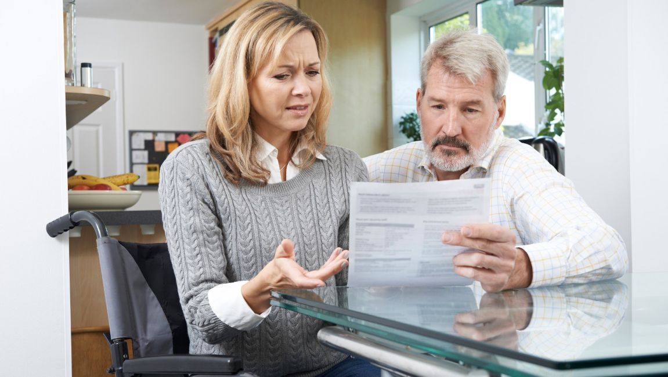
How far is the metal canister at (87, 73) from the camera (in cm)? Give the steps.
Edges: (86, 62), (86, 87)
Actual size ≈ 8.0 cm
Size in the image = 87 − 62 = 25 px
Focal length ≈ 670 px
Depth = focal length × actual size ÷ size in the image = 670 × 8.0 ÷ 25 = 214.4 cm
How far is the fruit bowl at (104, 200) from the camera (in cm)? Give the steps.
Edges: (68, 200), (139, 200)
Actual size ≈ 22.8 cm
Size in the image = 139 − 68 = 71 px
Depth = focal length × actual size ÷ size in the image = 670 × 22.8 ÷ 71 = 215.2 cm
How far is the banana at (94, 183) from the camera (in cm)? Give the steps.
Edges: (67, 187), (121, 187)
Actual size ≈ 17.7 cm
Size in the image = 121 − 67 = 54 px
Depth = focal length × actual size ÷ size in the image = 670 × 17.7 ÷ 54 = 219.6 cm
